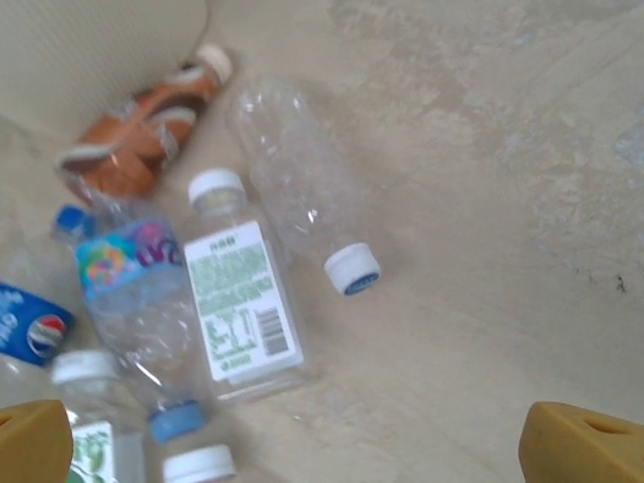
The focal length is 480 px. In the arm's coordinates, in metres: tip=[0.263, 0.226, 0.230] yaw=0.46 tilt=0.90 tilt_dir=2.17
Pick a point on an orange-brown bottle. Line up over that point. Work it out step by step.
Orange-brown bottle: at (120, 155)
Where the gripper would land: (354, 450)
Gap right in the image ≈ -0.156 m
Gap up in the image ≈ 0.194 m
Image right, in the arm's axes = (cos(yaw), sin(yaw)) = (cos(0.46), sin(0.46)) = (0.896, 0.444)
Image up, in the arm's axes = (-sin(yaw), cos(yaw)) = (-0.444, 0.896)
Move = gap right × image right + gap up × image up = -0.156 × (0.896, 0.444) + 0.194 × (-0.444, 0.896) = (-0.226, 0.105) m
Target = tip + move = (0.263, 0.226) + (-0.226, 0.105) = (0.037, 0.331) m
Distance to move = √((-0.226)² + 0.105²) = 0.249 m
Lined up before the move (within 0.02 m)? 0.249 ≥ 0.02, so no
